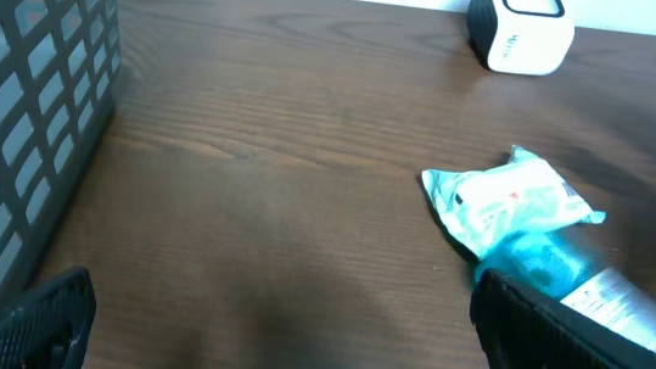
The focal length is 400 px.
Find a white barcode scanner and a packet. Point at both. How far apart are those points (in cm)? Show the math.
White barcode scanner: at (519, 22), depth ≈ 41.7 cm
Packet: at (503, 200), depth ≈ 27.4 cm
Gap in the image plane ≈ 19.7 cm
Depth gap = 41.7 - 27.4 = 14.3 cm
Distance = √(gap in the image plane² + depth gap²) = √(19.7² + 14.3²) = 24.3 cm
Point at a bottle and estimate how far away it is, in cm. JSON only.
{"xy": [536, 257], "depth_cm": 23.5}
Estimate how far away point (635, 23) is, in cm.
57.0
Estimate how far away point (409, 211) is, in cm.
29.3
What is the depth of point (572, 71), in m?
0.472
